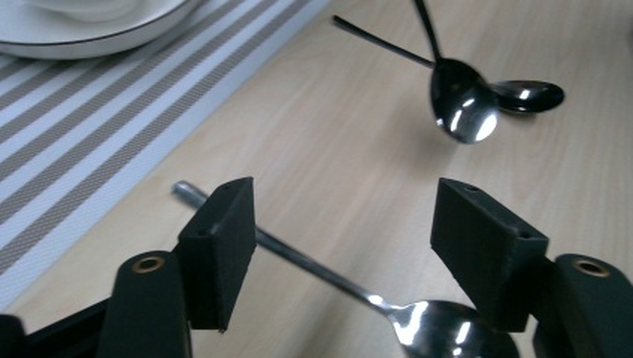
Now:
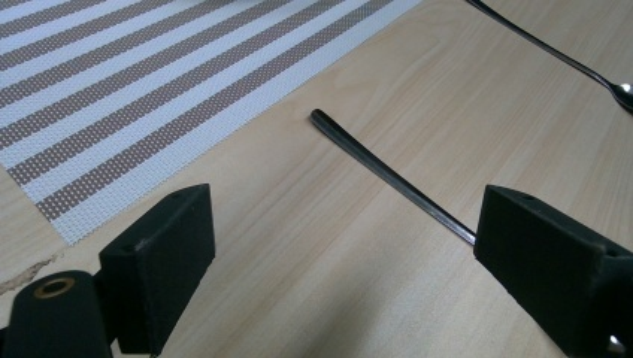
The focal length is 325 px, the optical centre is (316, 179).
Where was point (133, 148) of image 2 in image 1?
out of view
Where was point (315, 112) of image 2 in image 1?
[179, 184]
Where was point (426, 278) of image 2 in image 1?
[293, 335]
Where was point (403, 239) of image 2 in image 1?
[271, 299]
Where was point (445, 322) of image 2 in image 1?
out of view
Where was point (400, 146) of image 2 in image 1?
[268, 200]
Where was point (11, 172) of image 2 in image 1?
out of view
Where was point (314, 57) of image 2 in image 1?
[180, 123]
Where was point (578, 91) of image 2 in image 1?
hidden
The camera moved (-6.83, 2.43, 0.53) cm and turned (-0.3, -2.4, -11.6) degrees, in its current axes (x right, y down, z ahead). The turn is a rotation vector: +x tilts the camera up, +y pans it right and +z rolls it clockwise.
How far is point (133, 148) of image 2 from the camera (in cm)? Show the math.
In image 1: out of view, so can't triangulate
Depth by eye ≈ 15.5 cm
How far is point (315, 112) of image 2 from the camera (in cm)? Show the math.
In image 1: (179, 184)
Lens distortion: small
Without the rotation = (179, 184) rotated by (0.3, 2.4, 11.6) degrees = (197, 156)
Parallax in x = 197 - 315 = -118 px
Pixels from centre = 197 - 316 = -119 px
Depth = (focal length × move right - pixels from centre × move ahead) / parallax = (325 × (-6.83) - (-119) × 0.53) / (-118) = (-2219.75 - (-63.07)) / (-118) = -2156.68 / (-118) = 18.3 cm
